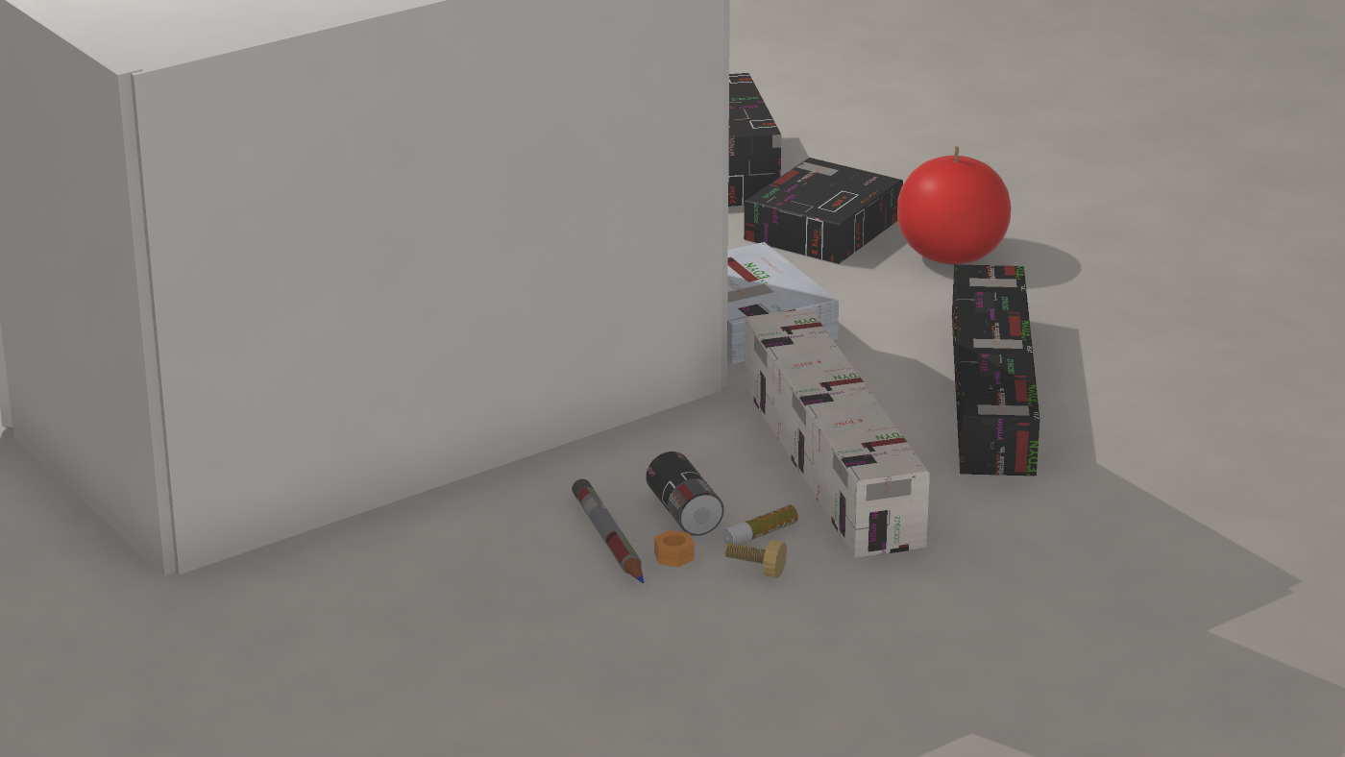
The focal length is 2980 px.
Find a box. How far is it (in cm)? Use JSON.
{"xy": [994, 372], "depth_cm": 168.8}
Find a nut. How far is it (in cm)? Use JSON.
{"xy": [673, 549], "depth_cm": 156.7}
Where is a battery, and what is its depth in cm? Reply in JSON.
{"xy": [760, 525], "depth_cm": 159.2}
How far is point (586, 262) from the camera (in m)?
1.649
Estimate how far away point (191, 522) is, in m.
1.556
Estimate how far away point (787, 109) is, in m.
2.132
